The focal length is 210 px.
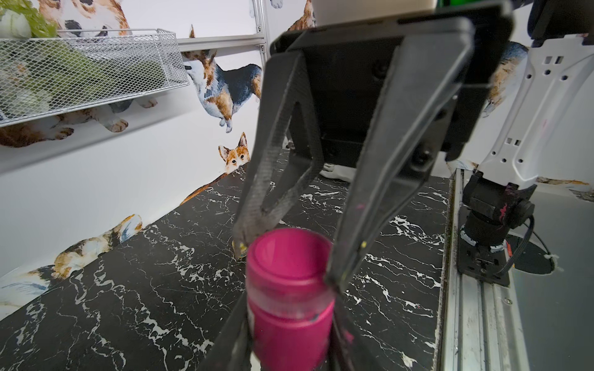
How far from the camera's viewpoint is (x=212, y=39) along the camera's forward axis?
2.203ft

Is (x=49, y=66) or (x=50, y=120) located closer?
(x=49, y=66)

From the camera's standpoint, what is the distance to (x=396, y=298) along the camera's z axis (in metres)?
0.366

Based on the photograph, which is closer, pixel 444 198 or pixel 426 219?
pixel 426 219

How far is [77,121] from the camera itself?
488 millimetres

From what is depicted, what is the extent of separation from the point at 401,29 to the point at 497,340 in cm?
44.2

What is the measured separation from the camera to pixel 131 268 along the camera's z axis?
476mm

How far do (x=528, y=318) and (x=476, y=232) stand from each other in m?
0.136

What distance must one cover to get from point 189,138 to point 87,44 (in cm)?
33.6

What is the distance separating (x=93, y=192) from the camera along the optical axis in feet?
1.729

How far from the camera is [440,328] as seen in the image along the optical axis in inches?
12.84

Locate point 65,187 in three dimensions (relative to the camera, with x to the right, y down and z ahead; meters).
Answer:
(-0.526, 0.014, 0.484)

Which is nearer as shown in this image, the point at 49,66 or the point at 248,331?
the point at 248,331

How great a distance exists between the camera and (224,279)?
430 millimetres

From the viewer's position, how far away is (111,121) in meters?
0.537

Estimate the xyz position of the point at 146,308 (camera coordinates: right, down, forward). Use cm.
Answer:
(-27.6, 22.9, 39.6)

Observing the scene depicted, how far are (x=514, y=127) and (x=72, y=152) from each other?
86.7 cm

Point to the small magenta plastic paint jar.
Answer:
[290, 317]
